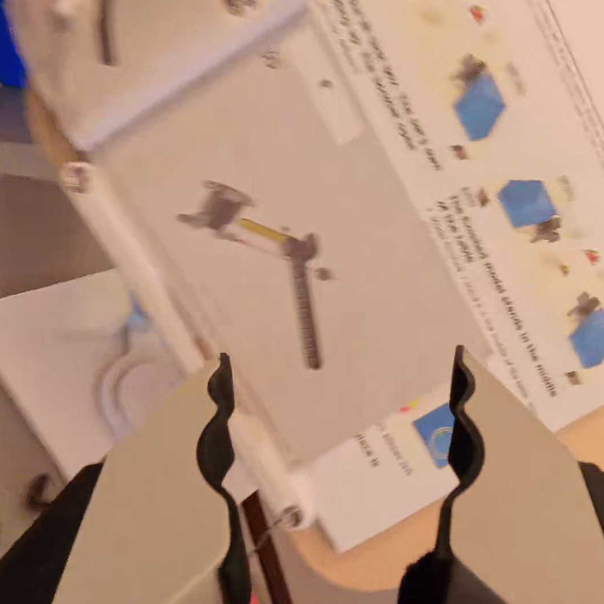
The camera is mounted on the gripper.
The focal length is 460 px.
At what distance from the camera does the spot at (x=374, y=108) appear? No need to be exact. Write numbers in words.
Ten inches

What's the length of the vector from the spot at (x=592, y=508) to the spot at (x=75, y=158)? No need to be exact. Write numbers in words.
Ten inches

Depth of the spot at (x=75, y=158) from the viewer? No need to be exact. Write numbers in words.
Ten inches

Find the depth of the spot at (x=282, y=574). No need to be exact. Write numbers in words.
Fifteen inches

